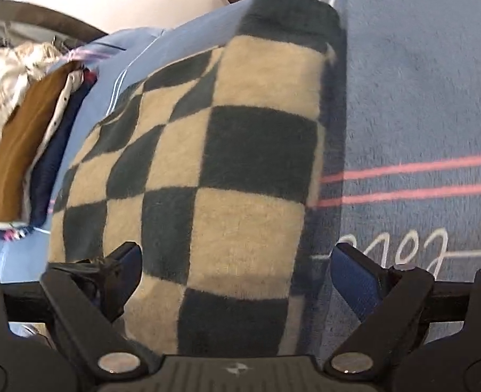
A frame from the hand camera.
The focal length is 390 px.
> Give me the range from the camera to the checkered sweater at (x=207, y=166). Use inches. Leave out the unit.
7.3
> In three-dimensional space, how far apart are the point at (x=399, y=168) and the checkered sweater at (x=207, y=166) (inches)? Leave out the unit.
3.6
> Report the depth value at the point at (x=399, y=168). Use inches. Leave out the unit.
6.7
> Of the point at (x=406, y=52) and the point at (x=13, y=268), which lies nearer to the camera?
point at (x=406, y=52)
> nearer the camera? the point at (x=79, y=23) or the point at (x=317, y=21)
point at (x=317, y=21)
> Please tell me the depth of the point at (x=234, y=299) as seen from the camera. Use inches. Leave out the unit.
6.7
